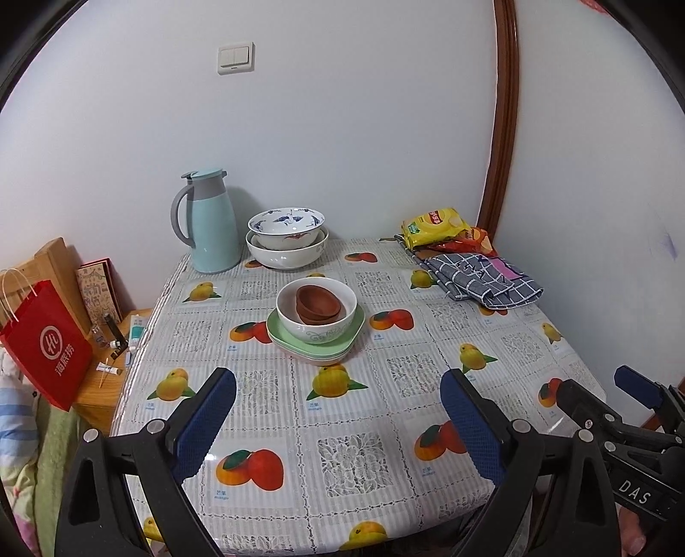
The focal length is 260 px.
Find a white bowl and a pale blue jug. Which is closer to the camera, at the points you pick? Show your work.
White bowl: at (308, 333), depth ≈ 35.8 cm
Pale blue jug: at (210, 217), depth ≈ 50.3 cm
Comparison: 35.8 < 50.3
Answer: white bowl
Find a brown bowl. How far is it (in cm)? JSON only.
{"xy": [317, 302], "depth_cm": 42.2}
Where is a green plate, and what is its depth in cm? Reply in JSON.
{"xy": [324, 351], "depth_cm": 37.9}
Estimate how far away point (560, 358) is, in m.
0.381
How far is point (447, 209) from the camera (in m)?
0.658
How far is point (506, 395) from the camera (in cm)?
33.8
